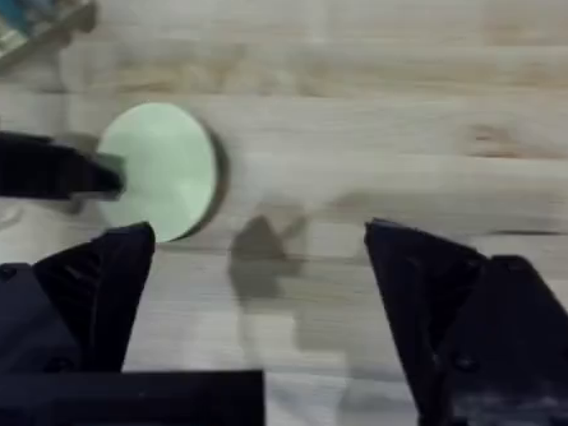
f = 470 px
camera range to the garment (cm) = not visible
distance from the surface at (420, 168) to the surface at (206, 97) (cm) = 19
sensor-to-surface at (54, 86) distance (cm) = 40
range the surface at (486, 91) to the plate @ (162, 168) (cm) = 27
